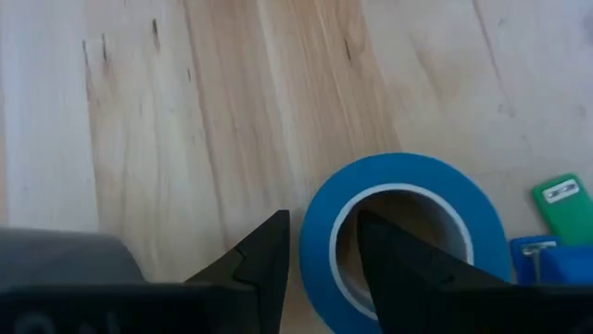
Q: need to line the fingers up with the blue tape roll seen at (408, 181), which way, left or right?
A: Right.
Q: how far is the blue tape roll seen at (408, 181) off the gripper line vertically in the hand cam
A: Up: 1.9 centimeters.
